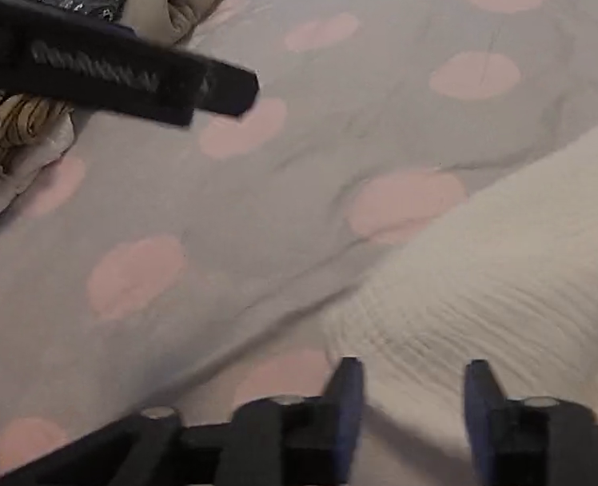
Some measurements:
- Estimate the camera's range to the spot at pixel (41, 304). Use cm.
- 42.3cm
- From this vantage point, how far off is the spot at pixel (239, 346)? Use cm.
- 33.8cm
- What depth would a depth sensor at the camera report for the spot at pixel (181, 248)? Use cm.
- 40.8cm
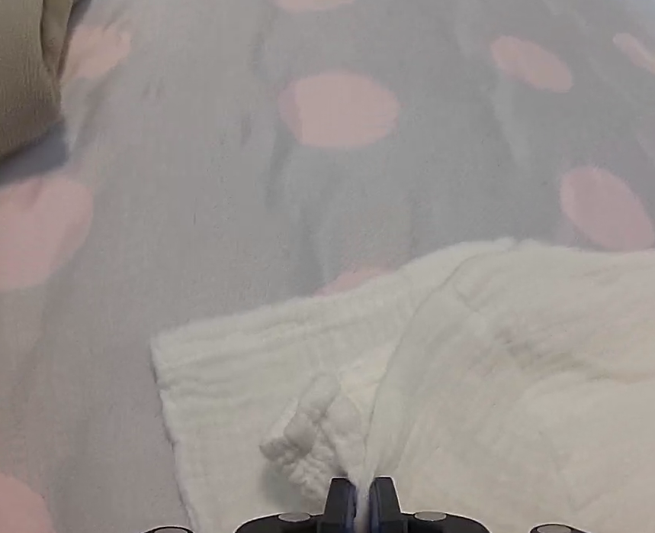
- Estimate the camera's range to the spot at pixel (396, 133). Use cm.
- 32.8cm
- From this vantage point, how far off is the spot at pixel (225, 479)? Use cm.
- 19.5cm
- What depth would a depth sensor at the camera report for the spot at pixel (76, 195)? Use cm.
- 26.8cm
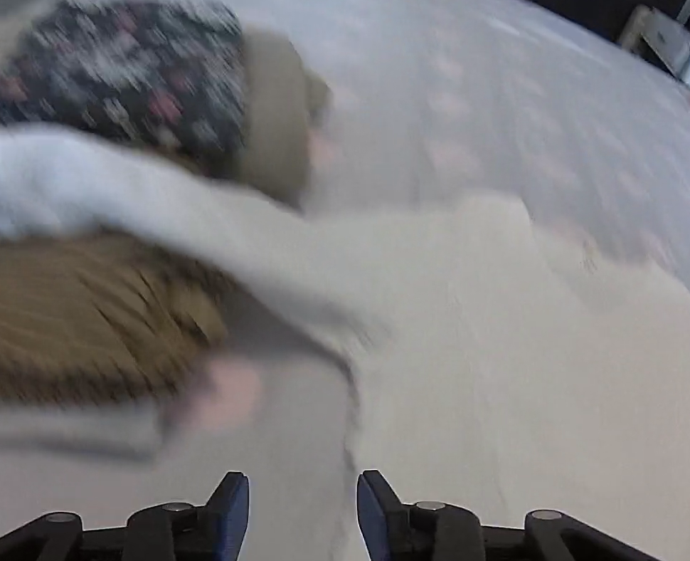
- Estimate the camera's range to the spot at pixel (46, 442). Use cm.
- 29.9cm
- From this vantage point, how far off is the spot at pixel (28, 381)? Use cm.
- 27.5cm
- What depth would a depth sensor at the camera report for the spot at pixel (326, 447)? Use cm.
- 35.3cm
